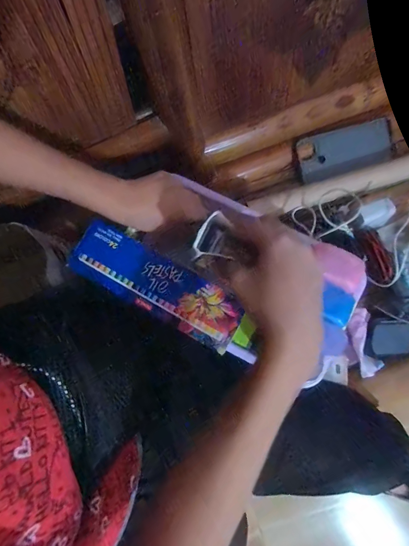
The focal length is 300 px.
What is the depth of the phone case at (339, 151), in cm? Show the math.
Edge pixels: (299, 163), (390, 138)
Actual span: about 16.2 cm
Span in pixels = sqrt((390 - 299)^2 + (163 - 138)^2) = 94 px
Distance = focal length * actual span / span in pixels = 300 * 16.2 / 94 = 51.7 cm
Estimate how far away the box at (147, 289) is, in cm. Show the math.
Edge pixels: (78, 241), (236, 329)
Actual span: about 21.2 cm
Span in pixels = sqrt((236 - 78)^2 + (329 - 241)^2) = 181 px
Distance = focal length * actual span / span in pixels = 300 * 21.2 / 181 = 35.1 cm
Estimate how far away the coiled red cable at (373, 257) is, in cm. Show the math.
Edge pixels: (367, 228), (387, 287)
Actual span: about 9.0 cm
Span in pixels = sqrt((387 - 367)^2 + (287 - 228)^2) = 62 px
Distance = focal length * actual span / span in pixels = 300 * 9.0 / 62 = 43.5 cm
